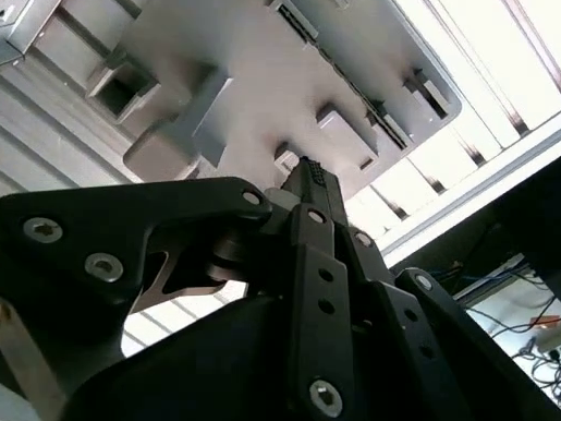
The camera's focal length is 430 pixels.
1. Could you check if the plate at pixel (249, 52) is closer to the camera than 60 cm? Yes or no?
Yes
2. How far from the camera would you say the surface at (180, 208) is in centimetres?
About 9.9 cm
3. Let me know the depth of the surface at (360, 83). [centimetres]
About 32.5 cm
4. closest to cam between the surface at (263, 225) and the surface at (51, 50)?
The surface at (263, 225)
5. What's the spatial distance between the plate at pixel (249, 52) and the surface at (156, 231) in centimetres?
About 25.6 cm
